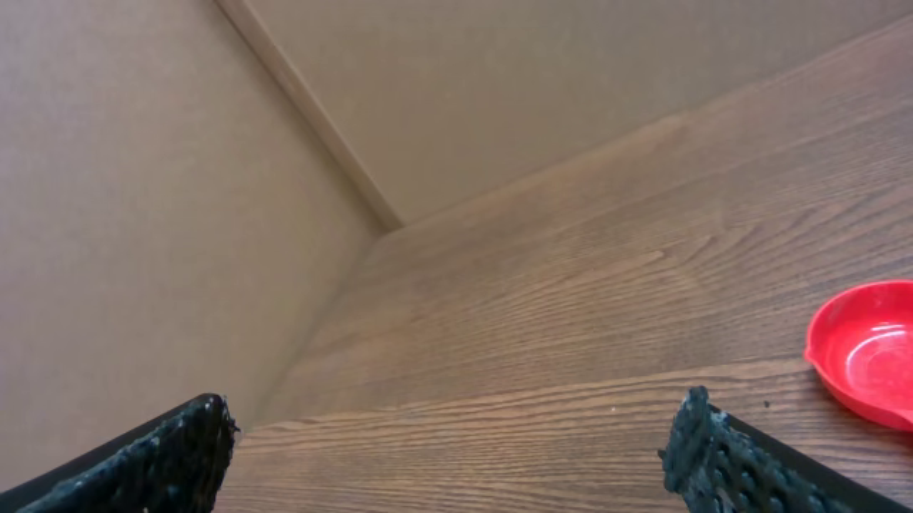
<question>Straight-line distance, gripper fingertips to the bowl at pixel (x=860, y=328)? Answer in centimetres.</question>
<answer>23.2 centimetres</answer>
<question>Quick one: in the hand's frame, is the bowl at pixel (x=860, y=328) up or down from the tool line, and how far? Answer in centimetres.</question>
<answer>down: 5.6 centimetres</answer>
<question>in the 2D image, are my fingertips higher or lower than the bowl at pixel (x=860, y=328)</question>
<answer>lower</answer>
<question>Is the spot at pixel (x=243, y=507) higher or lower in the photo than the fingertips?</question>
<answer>lower</answer>
